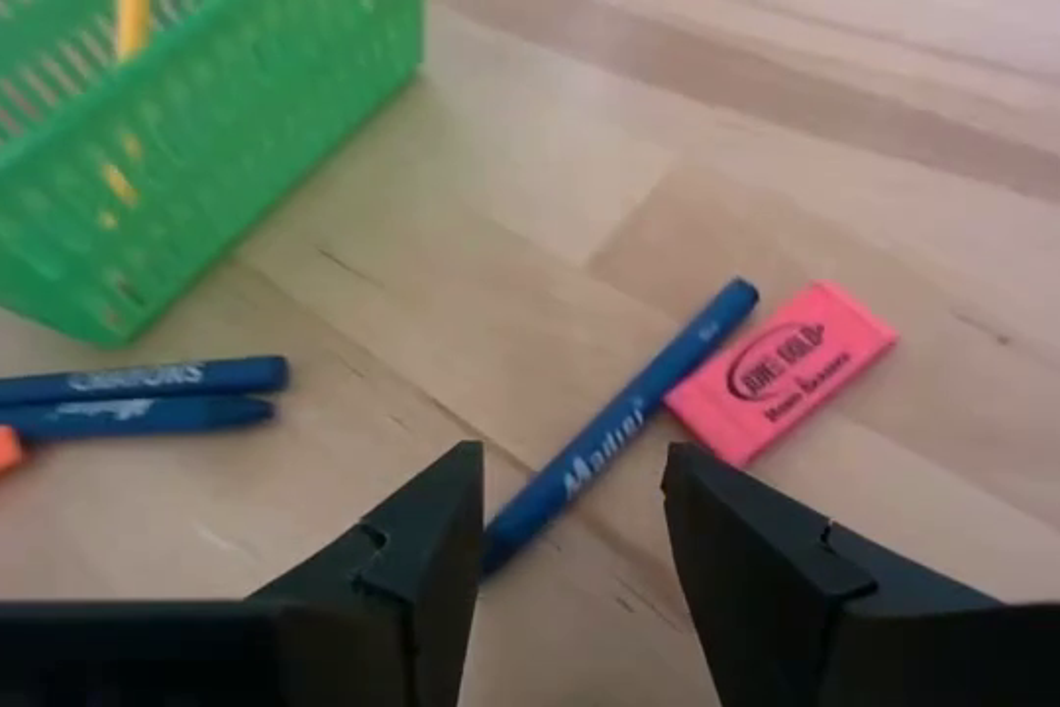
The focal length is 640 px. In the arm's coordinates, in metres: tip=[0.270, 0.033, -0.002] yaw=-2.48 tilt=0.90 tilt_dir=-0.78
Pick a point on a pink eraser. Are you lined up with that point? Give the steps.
Pink eraser: pixel (784, 368)
Spot straight below the gripper: (594, 500)
Offset right in the picture ≈ 0.039 m
Offset up in the picture ≈ 0.023 m
Picture right, in the arm's axes = (cos(yaw), sin(yaw)) = (cos(-2.48), sin(-2.48)) = (-0.789, -0.614)
Picture up, in the arm's axes = (-sin(yaw), cos(yaw)) = (0.614, -0.789)
Move = offset right × picture right + offset up × picture up = 0.039 × (-0.789, -0.614) + 0.023 × (0.614, -0.789) = (-0.017, -0.042) m
New position = tip + move = (0.270, 0.033) + (-0.017, -0.042) = (0.253, -0.009) m
Distance to move = √((-0.017)² + (-0.042)²) = 0.045 m
Lined up (within 0.02 m)? 0.045 ≥ 0.02, so no
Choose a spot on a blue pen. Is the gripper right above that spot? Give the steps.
Blue pen: pixel (615, 427)
Spot straight below the gripper: (594, 500)
Offset right in the picture ≈ 0.005 m
Offset up in the picture ≈ 0.013 m
Picture right, in the arm's axes = (cos(yaw), sin(yaw)) = (cos(-2.48), sin(-2.48)) = (-0.789, -0.614)
Picture up, in the arm's axes = (-sin(yaw), cos(yaw)) = (0.614, -0.789)
Move = offset right × picture right + offset up × picture up = 0.005 × (-0.789, -0.614) + 0.013 × (0.614, -0.789) = (0.004, -0.013) m
New position = tip + move = (0.270, 0.033) + (0.004, -0.013) = (0.274, 0.020) m
Distance to move = √(0.004² + (-0.013)²) = 0.014 m
Lined up (within 0.02 m)? 0.014 < 0.02, so yes
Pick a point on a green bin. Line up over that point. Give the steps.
Green bin: pixel (156, 136)
Spot straight below the gripper: (594, 500)
Offset right in the picture ≈ -0.087 m
Offset up in the picture ≈ 0.069 m
Picture right, in the arm's axes = (cos(yaw), sin(yaw)) = (cos(-2.48), sin(-2.48)) = (-0.789, -0.614)
Picture up, in the arm's axes = (-sin(yaw), cos(yaw)) = (0.614, -0.789)
Move = offset right × picture right + offset up × picture up = -0.087 × (-0.789, -0.614) + 0.069 × (0.614, -0.789) = (0.111, -0.001) m
New position = tip + move = (0.270, 0.033) + (0.111, -0.001) = (0.381, 0.032) m
Distance to move = √(0.111² + (-0.001)²) = 0.111 m
Lined up already (within 0.02 m)? 0.111 ≥ 0.02, so no
